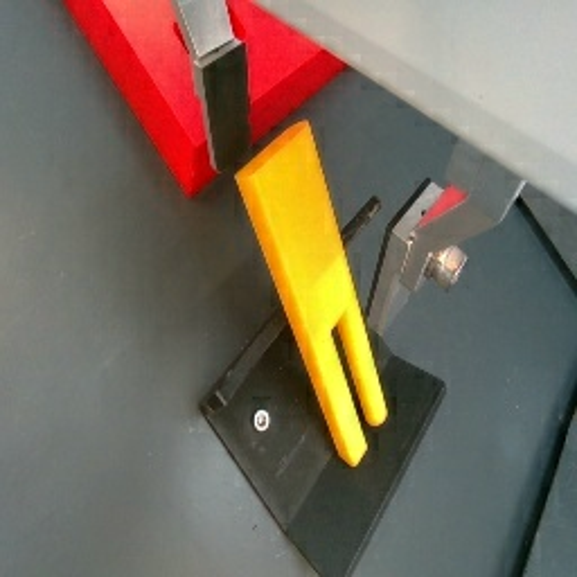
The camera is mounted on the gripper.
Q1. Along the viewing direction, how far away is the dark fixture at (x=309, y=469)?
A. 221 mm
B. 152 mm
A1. A.

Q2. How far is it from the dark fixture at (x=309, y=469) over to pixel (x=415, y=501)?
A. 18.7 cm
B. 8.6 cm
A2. B.

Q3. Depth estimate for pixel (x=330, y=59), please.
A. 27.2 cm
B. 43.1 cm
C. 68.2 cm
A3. A.

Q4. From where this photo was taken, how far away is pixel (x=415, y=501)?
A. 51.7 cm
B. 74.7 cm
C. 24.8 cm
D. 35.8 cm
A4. C.

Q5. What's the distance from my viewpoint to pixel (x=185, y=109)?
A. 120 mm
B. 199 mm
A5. B.

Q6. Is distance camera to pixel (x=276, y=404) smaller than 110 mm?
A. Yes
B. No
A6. B.

